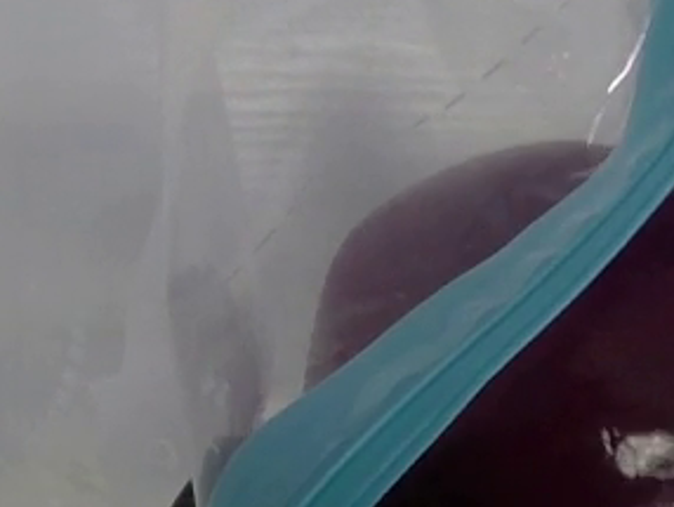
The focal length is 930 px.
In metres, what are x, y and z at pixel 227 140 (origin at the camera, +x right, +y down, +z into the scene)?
(-0.030, -0.030, 0.256)

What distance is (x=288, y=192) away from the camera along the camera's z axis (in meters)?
0.263

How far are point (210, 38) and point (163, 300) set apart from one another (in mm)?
71

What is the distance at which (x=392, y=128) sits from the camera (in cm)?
27.2

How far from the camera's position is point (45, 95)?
0.239m

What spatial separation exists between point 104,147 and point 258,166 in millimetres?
42

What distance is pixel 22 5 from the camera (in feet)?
0.774

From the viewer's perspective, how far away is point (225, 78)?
0.835ft

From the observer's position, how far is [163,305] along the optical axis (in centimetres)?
25.4

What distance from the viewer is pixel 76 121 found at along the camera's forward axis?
242 mm

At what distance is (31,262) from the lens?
0.792 feet

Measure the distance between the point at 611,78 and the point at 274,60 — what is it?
10.6 centimetres

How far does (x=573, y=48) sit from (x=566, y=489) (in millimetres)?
204

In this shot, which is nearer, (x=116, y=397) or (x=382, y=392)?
(x=382, y=392)

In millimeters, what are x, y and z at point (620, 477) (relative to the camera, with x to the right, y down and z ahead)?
(34, 27, 110)

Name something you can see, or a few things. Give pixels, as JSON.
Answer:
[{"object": "clear zip-top bag", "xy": [55, 201]}]

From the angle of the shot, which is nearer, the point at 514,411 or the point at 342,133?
the point at 514,411

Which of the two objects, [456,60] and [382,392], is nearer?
[382,392]
